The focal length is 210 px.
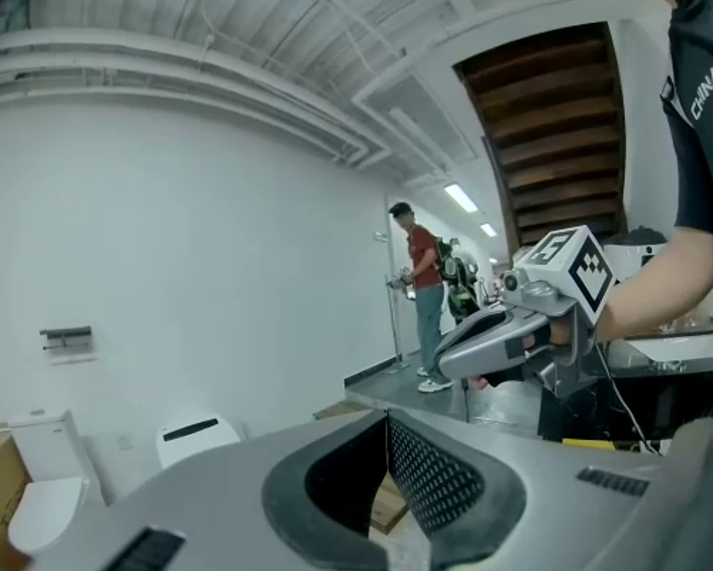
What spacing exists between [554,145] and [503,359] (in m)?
2.40

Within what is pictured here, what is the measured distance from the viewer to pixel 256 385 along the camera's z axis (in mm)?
1413

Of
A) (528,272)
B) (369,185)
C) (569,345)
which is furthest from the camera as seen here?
(369,185)

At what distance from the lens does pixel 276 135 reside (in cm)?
174.3

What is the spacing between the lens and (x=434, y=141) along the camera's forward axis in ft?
6.55

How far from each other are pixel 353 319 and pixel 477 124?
2364mm

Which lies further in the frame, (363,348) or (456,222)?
(456,222)

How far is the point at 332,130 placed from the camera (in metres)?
1.74

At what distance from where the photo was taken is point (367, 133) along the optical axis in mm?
1787

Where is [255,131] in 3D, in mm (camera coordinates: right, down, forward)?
(-895, -1316, 1601)

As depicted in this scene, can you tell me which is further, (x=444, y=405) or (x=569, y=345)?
(x=444, y=405)

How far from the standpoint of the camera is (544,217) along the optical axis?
1.83m

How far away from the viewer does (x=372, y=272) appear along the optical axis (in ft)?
7.81

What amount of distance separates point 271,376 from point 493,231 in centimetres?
441.1

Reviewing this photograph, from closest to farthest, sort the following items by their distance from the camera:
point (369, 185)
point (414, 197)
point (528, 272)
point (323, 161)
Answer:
1. point (528, 272)
2. point (323, 161)
3. point (369, 185)
4. point (414, 197)

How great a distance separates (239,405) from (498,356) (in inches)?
65.70

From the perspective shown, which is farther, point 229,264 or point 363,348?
point 363,348

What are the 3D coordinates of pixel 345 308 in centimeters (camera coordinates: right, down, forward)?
(-11.2, 21.8, 206.2)

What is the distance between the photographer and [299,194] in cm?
186.0

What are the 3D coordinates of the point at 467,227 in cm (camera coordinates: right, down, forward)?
(233.7, -128.7, 416.1)

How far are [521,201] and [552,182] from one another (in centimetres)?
39.4

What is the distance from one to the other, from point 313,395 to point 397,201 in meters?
2.58

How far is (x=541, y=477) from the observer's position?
32mm
